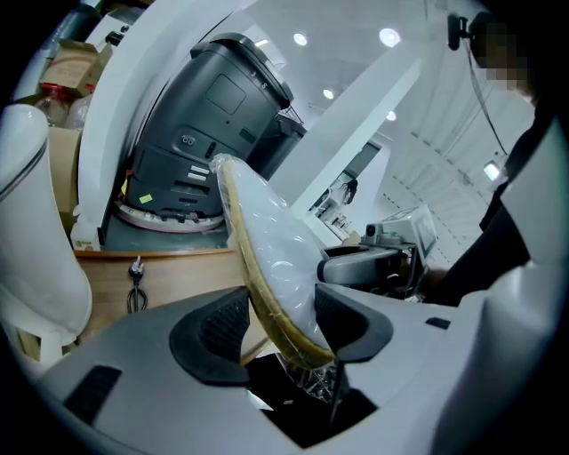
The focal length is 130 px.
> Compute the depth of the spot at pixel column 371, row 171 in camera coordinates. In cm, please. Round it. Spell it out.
Four hundred fifty-four centimetres
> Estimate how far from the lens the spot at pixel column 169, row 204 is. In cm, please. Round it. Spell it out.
Fifty-eight centimetres
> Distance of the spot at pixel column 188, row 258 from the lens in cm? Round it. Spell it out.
Thirty centimetres
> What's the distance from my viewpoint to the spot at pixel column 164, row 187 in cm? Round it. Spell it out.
Fifty centimetres
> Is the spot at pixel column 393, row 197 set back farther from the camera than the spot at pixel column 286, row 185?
Yes
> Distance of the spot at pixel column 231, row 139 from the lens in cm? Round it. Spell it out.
Fifty-nine centimetres
